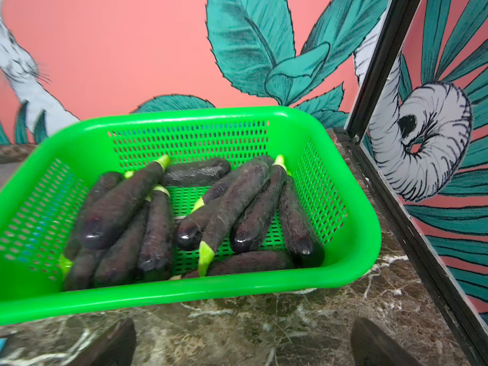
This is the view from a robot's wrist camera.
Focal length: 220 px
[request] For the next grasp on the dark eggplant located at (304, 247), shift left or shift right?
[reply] Hmm, right.
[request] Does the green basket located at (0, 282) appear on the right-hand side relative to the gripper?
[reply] no
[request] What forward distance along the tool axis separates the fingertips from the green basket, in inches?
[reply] Something like 3.3 inches.
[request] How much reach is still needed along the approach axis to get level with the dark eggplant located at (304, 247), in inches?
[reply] Approximately 5.6 inches.
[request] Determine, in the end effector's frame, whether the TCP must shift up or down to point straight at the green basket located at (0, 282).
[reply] To aim directly at the green basket located at (0, 282), the end effector must shift, in its own frame, down.
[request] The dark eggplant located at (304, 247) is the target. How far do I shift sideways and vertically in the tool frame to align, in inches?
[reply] It's 2.8 inches right and 2.6 inches down in the gripper's frame.
